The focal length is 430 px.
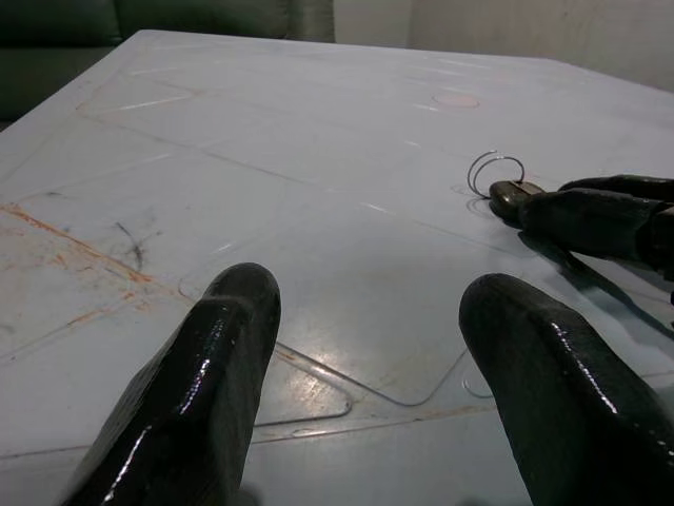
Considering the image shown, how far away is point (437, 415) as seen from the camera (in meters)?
0.128

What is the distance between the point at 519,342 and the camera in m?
0.078

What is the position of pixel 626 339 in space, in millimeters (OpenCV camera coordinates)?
(106, 34, 161)

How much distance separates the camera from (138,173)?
250 mm

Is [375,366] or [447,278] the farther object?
[447,278]

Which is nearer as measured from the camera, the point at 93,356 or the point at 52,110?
the point at 93,356

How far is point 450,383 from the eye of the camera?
13.8 centimetres

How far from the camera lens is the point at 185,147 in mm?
291

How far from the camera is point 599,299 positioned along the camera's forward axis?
180mm

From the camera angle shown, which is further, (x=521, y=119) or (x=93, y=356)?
(x=521, y=119)

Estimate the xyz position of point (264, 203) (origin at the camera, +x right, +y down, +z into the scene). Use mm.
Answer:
(-41, -25, 230)

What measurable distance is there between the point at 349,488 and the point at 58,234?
16.6cm

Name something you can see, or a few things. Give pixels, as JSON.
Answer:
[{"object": "key ring", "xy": [495, 169]}]

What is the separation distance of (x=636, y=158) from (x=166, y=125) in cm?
36.4

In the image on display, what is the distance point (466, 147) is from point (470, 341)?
25.9cm

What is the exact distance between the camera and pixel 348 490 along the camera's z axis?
108 mm

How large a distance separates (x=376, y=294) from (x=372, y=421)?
58mm

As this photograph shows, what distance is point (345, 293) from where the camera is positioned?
0.173m
